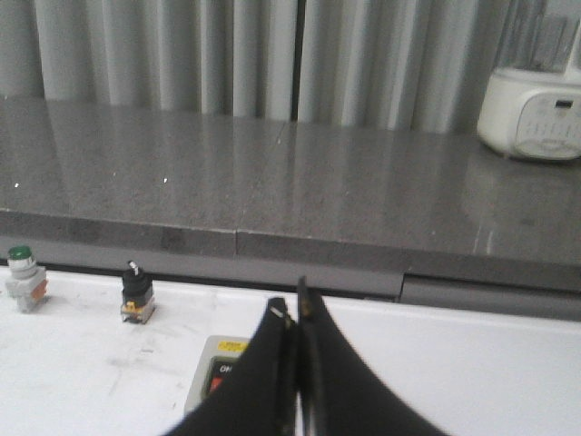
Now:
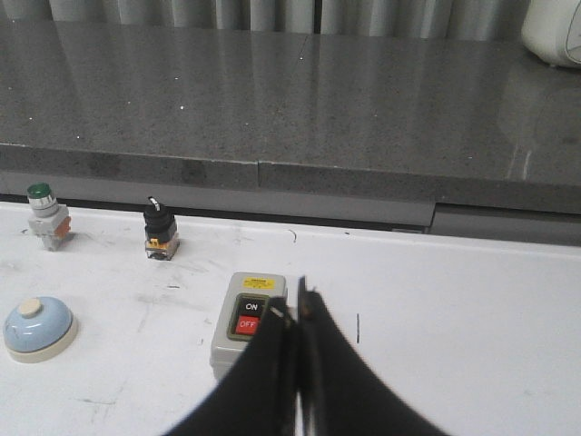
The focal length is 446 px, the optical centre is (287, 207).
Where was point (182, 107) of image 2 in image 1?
[165, 180]
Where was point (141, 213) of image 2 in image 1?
[119, 278]
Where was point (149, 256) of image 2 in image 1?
[124, 320]
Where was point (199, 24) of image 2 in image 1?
[185, 108]
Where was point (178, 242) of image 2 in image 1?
[154, 306]
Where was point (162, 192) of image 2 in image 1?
[142, 258]
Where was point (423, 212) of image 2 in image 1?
[392, 282]
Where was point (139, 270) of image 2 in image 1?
[113, 333]
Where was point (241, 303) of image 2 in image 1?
[215, 366]
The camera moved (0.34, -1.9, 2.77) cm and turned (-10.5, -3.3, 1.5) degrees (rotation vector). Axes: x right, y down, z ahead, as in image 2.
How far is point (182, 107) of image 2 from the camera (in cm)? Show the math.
Match in image 1: (165, 180)
Lens distortion: small
Without the rotation = (165, 180) rotated by (10.5, 3.3, -1.5) degrees = (188, 100)
Shift in y = 100 - 107 = -7 px, too small to triangulate
Depth by eye: about 67.4 cm
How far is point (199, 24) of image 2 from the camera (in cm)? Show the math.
Match in image 1: (185, 108)
Lens distortion: small
Without the rotation = (185, 108) rotated by (10.5, 3.3, -1.5) degrees = (203, 22)
Shift in x = 203 - 199 = 4 px, too small to triangulate
Depth by eye: about 109.8 cm
